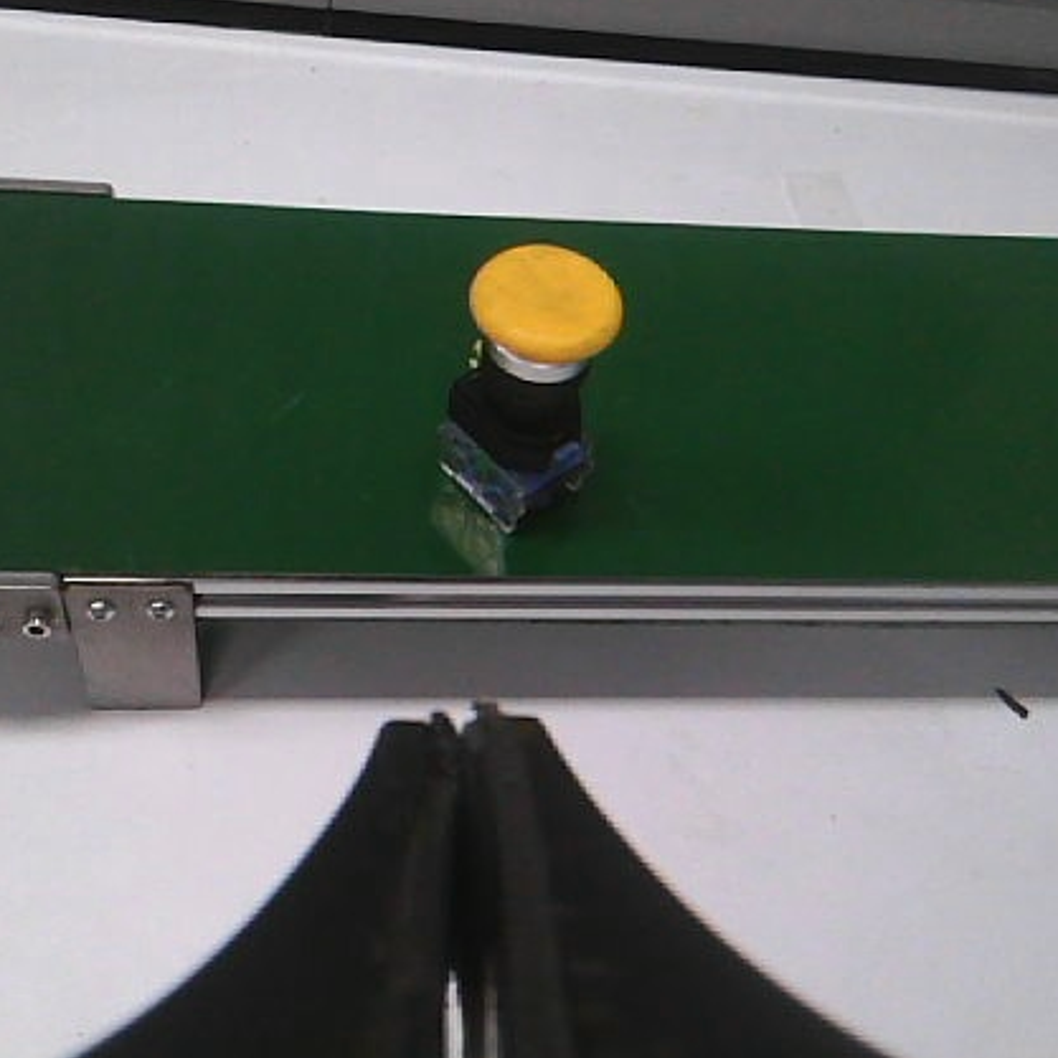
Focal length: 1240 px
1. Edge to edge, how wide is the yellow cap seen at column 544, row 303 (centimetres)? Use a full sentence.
The physical width of the yellow cap seen at column 544, row 303 comes out to 3.8 cm.
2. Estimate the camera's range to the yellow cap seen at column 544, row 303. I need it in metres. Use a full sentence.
The range from the camera to the yellow cap seen at column 544, row 303 is 0.308 m.
